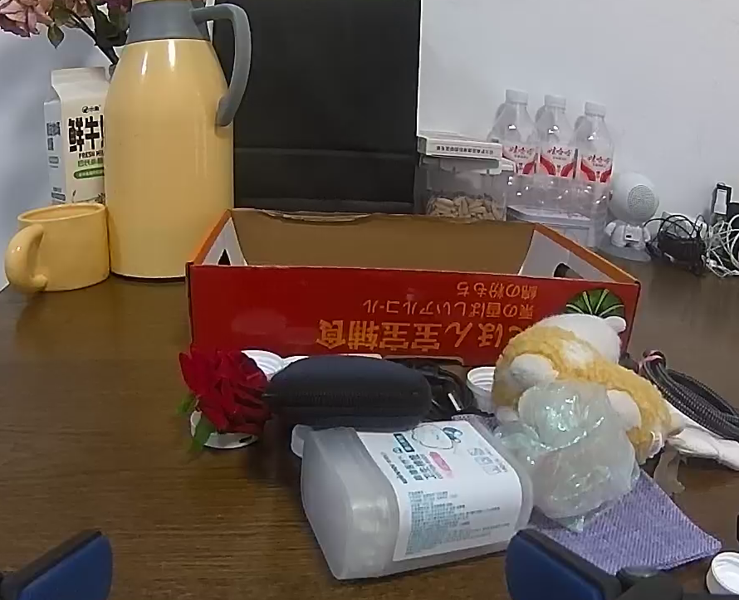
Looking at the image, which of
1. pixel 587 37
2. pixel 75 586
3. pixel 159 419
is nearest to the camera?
pixel 75 586

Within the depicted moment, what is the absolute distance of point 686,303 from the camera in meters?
0.680

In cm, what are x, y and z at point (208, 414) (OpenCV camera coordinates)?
(-7.9, 5.6, 29.6)

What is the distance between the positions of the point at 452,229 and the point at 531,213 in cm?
20.7

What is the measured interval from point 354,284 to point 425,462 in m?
0.189

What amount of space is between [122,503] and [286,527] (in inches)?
3.18

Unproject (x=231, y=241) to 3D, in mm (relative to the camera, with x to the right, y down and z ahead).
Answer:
(-130, -58, 579)

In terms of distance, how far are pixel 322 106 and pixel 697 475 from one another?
23.20 inches

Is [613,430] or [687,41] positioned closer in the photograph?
[613,430]

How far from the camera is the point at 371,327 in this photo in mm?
422

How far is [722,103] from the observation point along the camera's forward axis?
905 millimetres

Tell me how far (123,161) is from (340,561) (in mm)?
496

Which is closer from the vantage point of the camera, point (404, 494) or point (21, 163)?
point (404, 494)

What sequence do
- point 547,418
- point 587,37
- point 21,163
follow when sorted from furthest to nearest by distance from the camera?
point 587,37 → point 21,163 → point 547,418

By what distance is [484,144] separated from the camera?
2.396 feet

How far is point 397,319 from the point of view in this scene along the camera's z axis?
0.422 metres

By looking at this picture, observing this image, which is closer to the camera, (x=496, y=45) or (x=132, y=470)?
(x=132, y=470)

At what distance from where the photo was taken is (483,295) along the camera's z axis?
1.387ft

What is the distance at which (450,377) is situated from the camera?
1.273 ft

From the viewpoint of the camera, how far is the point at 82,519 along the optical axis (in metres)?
0.248

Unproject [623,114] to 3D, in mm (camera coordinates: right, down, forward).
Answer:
(401, -301, 895)

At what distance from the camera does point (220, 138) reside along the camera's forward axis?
0.608 m

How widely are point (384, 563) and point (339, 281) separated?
0.222m
